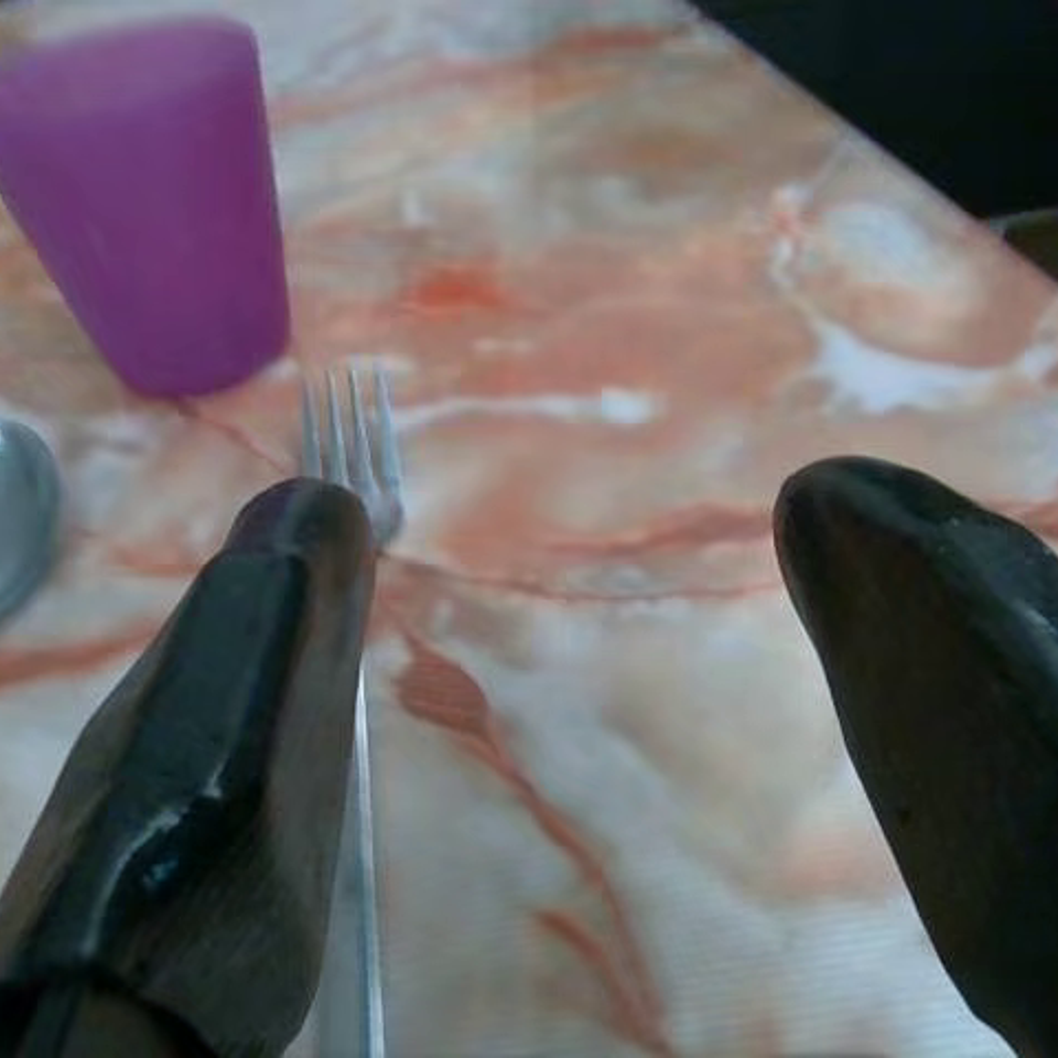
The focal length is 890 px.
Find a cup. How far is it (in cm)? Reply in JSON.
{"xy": [120, 137], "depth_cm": 19.0}
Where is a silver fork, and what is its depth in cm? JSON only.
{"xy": [355, 452], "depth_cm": 22.1}
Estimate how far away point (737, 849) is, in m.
0.14
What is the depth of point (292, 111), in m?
0.42
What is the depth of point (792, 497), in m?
0.10
